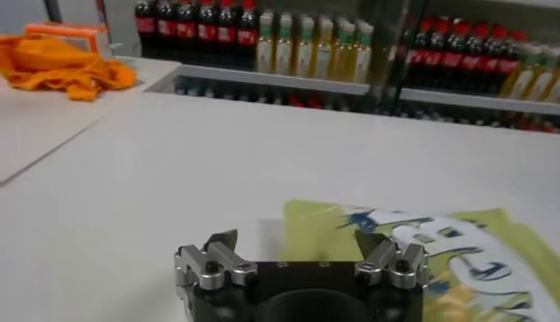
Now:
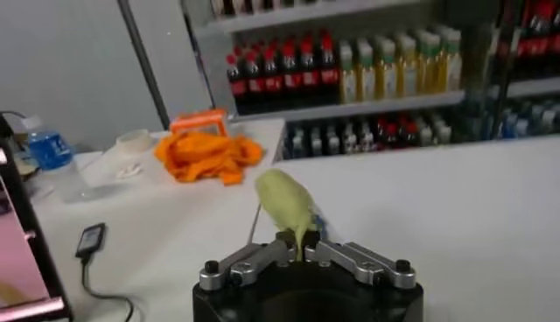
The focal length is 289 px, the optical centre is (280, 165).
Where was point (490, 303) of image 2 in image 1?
[287, 227]
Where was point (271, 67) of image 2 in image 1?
[185, 12]
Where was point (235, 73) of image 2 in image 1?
[144, 7]
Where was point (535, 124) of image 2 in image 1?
hidden
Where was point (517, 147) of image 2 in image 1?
[382, 120]
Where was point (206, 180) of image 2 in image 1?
[50, 92]
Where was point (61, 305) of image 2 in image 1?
out of view
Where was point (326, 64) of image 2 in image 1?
[244, 24]
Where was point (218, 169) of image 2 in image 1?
[67, 82]
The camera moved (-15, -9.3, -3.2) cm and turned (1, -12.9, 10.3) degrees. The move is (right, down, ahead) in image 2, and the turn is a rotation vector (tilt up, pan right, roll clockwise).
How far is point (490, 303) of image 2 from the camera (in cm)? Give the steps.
In image 1: (287, 227)
Lens distortion: small
Without the rotation = (287, 227) rotated by (-1, 12.9, -10.3) degrees = (366, 226)
Shift in x = 366 - 490 = -124 px
Pixels from centre = 366 - 280 = 86 px
Depth = (focal length * move right - pixels from centre * move ahead) / shift = (289 * (-15) - 86 * (-3.2)) / (-124) = (-4335 - (-275.2)) / (-124) = -4059.8 / (-124) = 32.7 cm
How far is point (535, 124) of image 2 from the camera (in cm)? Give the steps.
In image 1: hidden, so can't triangulate
Depth by eye: about 106.7 cm
